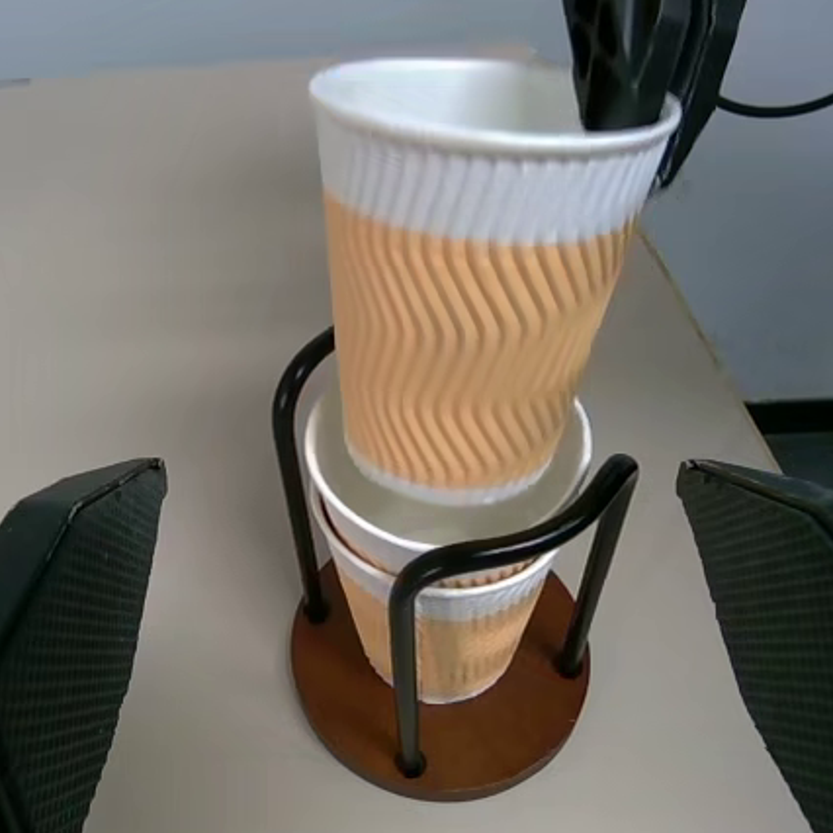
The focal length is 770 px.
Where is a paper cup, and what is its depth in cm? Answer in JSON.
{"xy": [482, 216], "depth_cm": 13.0}
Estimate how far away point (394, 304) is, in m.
0.149
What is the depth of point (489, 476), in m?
0.174
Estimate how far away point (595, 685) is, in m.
0.265
